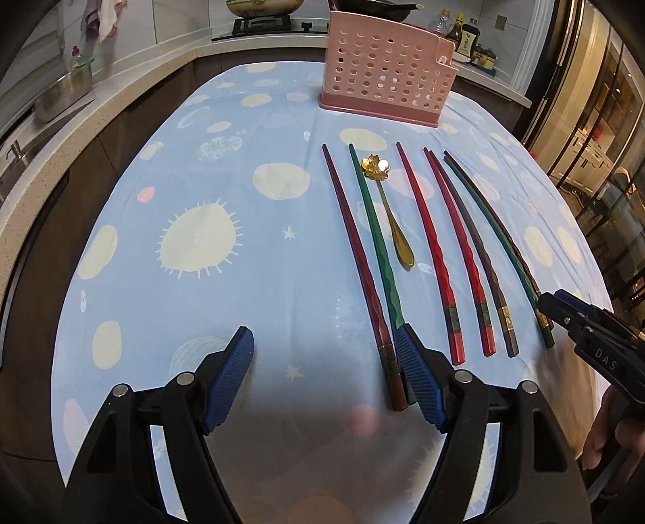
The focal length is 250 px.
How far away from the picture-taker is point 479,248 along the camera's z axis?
18.3 cm

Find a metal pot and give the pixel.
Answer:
(65, 93)

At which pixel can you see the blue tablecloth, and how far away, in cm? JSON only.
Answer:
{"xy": [241, 306], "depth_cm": 14.1}

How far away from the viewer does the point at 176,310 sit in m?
0.134

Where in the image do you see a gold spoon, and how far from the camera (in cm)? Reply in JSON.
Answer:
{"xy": [389, 213], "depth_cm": 19.3}

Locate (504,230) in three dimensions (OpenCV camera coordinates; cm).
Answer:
(18.0, -3.1, 19.8)

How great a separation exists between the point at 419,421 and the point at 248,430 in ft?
0.308

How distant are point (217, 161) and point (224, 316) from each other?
0.156 metres

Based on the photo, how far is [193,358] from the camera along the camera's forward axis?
0.396ft

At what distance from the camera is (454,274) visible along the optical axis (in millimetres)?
168

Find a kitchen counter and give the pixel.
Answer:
[133,93]

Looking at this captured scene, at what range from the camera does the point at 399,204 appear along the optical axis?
7.88 inches

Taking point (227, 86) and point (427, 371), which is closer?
point (427, 371)

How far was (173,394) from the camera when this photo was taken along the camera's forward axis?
2.43 inches

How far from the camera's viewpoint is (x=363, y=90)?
10.66 inches

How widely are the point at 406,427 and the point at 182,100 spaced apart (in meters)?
0.842

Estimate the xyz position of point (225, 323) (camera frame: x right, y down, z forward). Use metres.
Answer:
(-0.057, 0.036, 0.135)

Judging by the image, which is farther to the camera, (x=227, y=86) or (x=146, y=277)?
(x=227, y=86)

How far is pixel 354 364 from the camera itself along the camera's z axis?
129mm

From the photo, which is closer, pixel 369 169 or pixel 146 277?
pixel 146 277

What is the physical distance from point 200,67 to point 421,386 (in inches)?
36.64
